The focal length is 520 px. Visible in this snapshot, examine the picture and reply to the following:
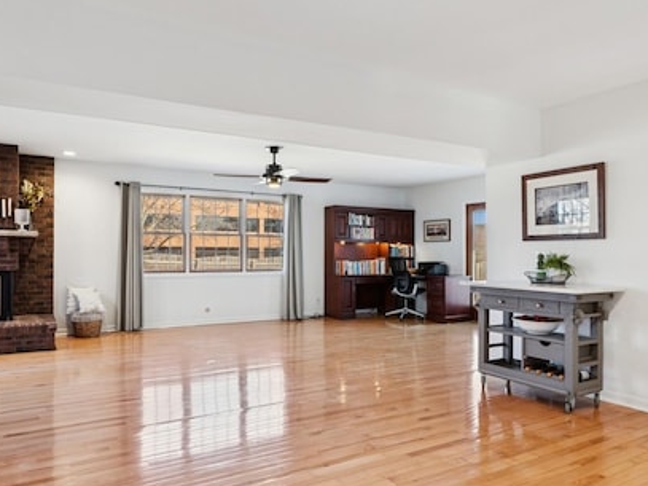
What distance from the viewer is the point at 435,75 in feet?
12.7

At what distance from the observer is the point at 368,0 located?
2781 mm

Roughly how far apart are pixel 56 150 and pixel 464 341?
5947mm

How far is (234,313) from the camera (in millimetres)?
8913

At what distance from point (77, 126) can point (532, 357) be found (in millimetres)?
5041

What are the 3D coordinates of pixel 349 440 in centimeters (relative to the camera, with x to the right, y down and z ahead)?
(16, 126, 327)

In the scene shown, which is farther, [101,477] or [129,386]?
[129,386]

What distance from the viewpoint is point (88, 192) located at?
7778 mm

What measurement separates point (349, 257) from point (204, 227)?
2.72 meters

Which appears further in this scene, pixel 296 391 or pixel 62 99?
pixel 296 391

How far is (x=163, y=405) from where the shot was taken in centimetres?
404

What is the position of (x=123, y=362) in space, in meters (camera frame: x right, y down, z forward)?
(-2.16, 1.29, 5.63)

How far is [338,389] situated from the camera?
4.50 meters

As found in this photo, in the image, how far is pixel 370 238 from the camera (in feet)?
32.9

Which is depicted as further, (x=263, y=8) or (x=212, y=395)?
(x=212, y=395)

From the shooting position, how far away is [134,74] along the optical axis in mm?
2995

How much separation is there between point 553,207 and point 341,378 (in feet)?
8.11

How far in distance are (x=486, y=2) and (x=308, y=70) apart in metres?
1.22

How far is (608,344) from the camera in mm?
4096

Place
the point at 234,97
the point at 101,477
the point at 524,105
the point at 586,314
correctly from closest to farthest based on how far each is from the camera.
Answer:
the point at 101,477 → the point at 234,97 → the point at 586,314 → the point at 524,105

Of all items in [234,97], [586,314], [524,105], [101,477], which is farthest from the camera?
[524,105]

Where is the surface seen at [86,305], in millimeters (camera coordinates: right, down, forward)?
(-3312, 872, 7322)

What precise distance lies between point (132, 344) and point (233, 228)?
2.95 metres
